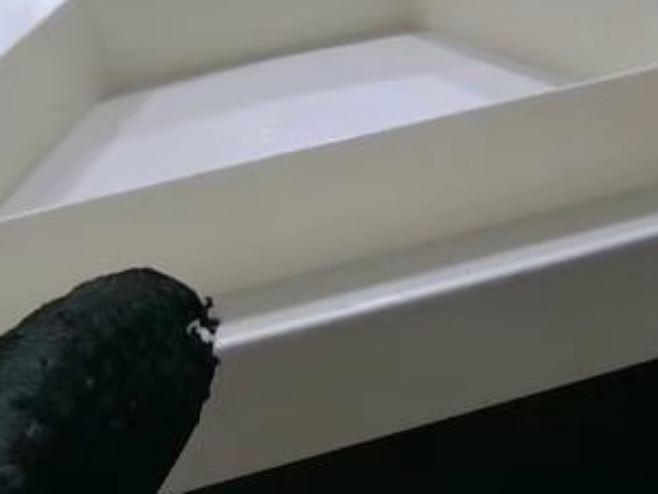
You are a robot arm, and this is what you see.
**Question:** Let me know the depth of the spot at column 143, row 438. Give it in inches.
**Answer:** 3 inches

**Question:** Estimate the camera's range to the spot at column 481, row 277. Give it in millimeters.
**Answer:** 117 millimeters

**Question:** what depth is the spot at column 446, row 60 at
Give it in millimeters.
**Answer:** 210 millimeters

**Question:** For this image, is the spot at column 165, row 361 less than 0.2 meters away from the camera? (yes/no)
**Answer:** Yes

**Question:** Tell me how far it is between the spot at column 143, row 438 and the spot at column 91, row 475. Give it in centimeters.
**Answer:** 1 centimeter

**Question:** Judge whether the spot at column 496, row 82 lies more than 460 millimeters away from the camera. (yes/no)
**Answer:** No

